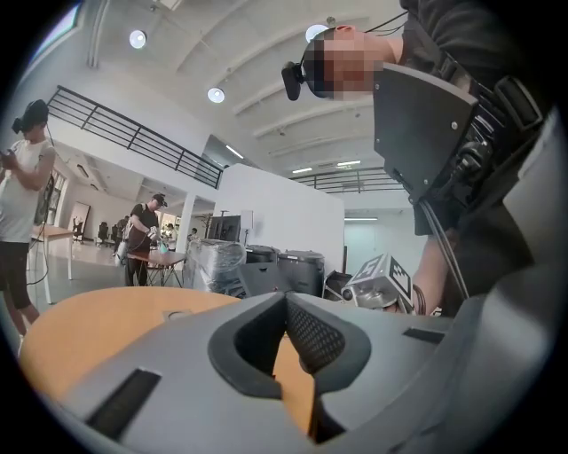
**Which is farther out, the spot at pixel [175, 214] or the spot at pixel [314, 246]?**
the spot at pixel [175, 214]

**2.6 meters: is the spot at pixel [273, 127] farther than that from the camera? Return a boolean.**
true

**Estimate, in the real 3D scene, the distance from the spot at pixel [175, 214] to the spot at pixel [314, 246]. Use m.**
9.42 meters

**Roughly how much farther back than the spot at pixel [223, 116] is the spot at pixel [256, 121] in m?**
0.77 meters

